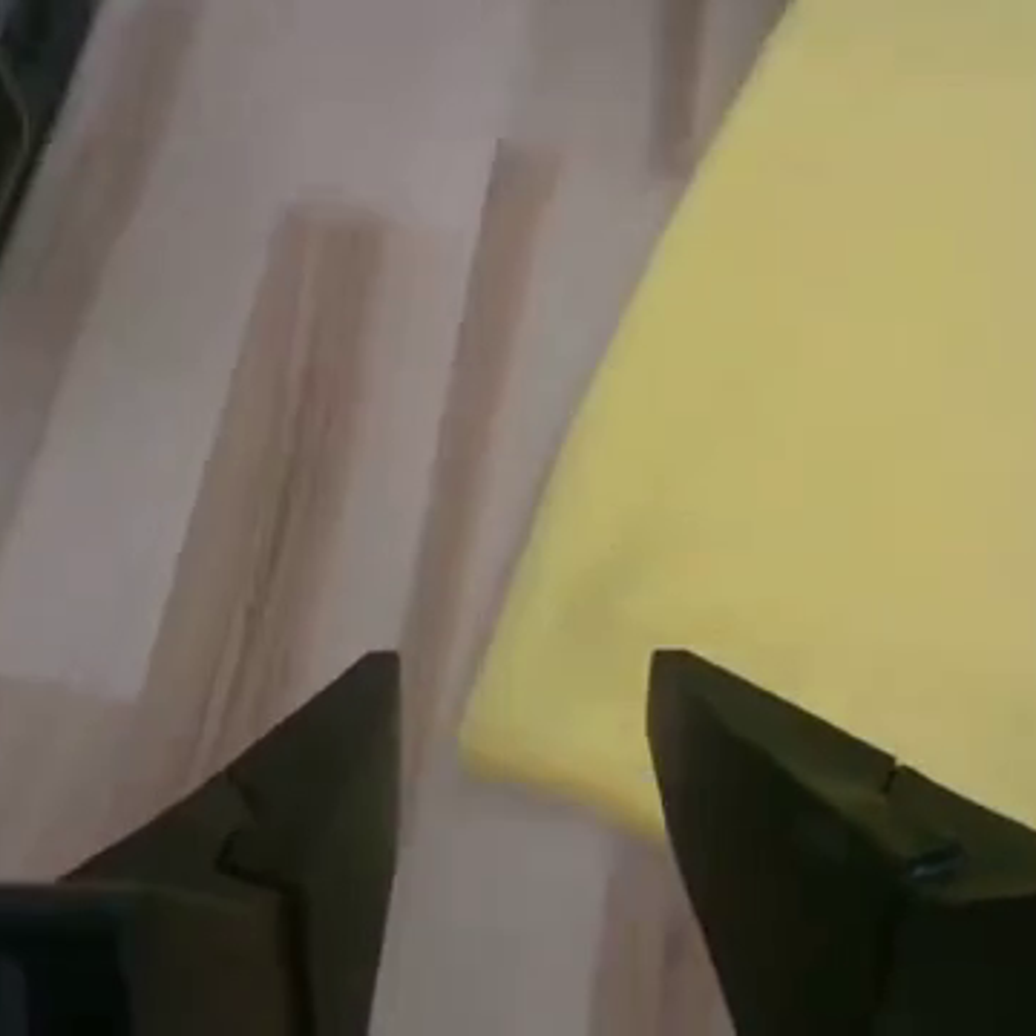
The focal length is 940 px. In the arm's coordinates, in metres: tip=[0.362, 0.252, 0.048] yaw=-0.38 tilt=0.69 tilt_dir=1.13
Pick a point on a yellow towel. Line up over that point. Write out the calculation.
Yellow towel: at (956, 476)
Going straight down, the gripper lands at: (480, 735)
Gap right in the picture ~ 0.096 m
Gap up in the picture ~ 0.050 m
Picture right, in the arm's axes = (cos(yaw), sin(yaw)) = (cos(-0.38), sin(-0.38)) = (0.929, -0.371)
Picture up, in the arm's axes = (-sin(yaw), cos(yaw)) = (0.371, 0.929)
Move = gap right * picture right + gap up * picture up = 0.096 * (0.929, -0.371) + 0.050 * (0.371, 0.929) = (0.108, 0.011) m
Goal = tip + move = (0.362, 0.252) + (0.108, 0.011) = (0.470, 0.263) m
Length of the move = sqrt(0.108**2 + 0.011**2) = 0.109 m
Lined up before the move (within 0.02 m)? 0.109 >= 0.02, so no
